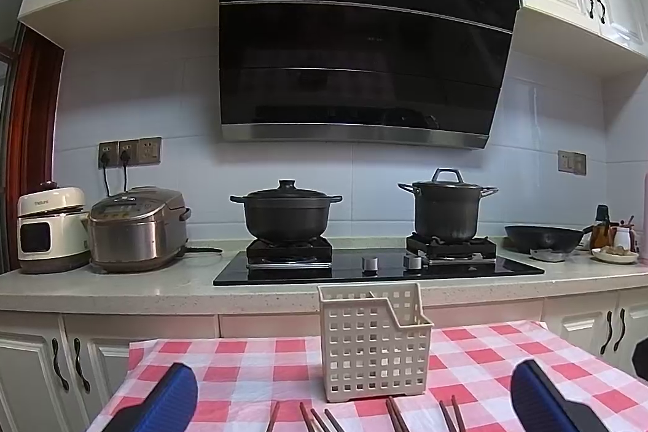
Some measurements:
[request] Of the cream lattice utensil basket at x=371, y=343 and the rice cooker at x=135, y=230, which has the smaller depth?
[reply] the cream lattice utensil basket
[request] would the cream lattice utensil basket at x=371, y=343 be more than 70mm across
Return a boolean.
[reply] True
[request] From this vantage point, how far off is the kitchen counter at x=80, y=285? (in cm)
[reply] 72.7cm, roughly.
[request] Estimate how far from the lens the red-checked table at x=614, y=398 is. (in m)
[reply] I'd estimate 0.442m.
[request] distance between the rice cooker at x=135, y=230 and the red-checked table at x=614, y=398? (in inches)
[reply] I'd say 42.0in.
